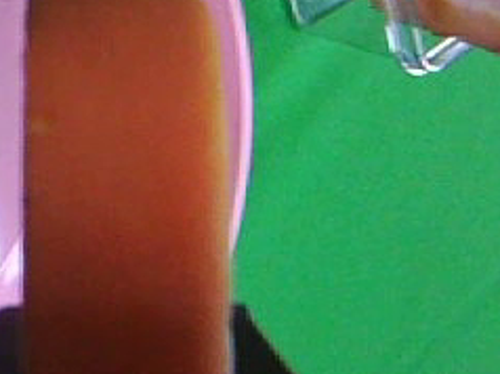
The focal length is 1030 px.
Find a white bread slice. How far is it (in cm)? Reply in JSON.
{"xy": [127, 354], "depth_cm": 8.6}
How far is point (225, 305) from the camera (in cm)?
8.9
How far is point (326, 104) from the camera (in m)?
0.329
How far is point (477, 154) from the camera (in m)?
0.380
